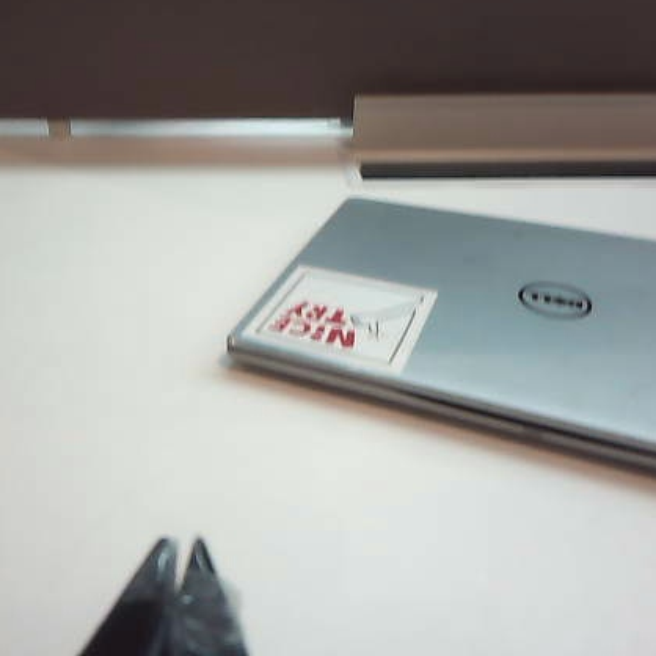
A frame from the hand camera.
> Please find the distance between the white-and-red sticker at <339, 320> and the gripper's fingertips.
32.1 cm.
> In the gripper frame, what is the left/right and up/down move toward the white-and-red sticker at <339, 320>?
5.8 cm right, then 13.9 cm down.
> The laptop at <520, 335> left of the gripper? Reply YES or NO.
NO.
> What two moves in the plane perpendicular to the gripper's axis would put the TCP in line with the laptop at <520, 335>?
15.6 cm right, then 13.9 cm down.
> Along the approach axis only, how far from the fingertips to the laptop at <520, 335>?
26.9 cm.
